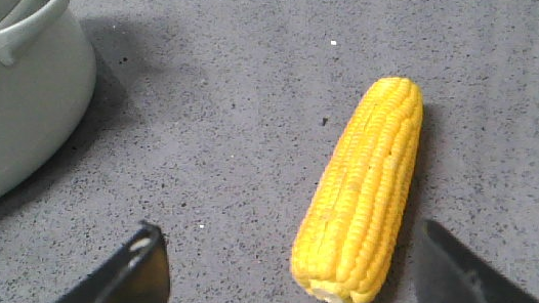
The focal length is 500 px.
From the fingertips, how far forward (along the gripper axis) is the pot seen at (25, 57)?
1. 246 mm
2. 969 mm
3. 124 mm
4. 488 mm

1. 246 mm

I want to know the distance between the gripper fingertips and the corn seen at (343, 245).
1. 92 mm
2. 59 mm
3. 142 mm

3. 142 mm

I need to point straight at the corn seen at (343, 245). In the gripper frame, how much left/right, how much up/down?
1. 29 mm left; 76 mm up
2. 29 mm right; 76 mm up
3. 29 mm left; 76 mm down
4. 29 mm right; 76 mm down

4. 29 mm right; 76 mm down

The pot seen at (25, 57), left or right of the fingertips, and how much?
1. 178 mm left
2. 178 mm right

1. 178 mm left

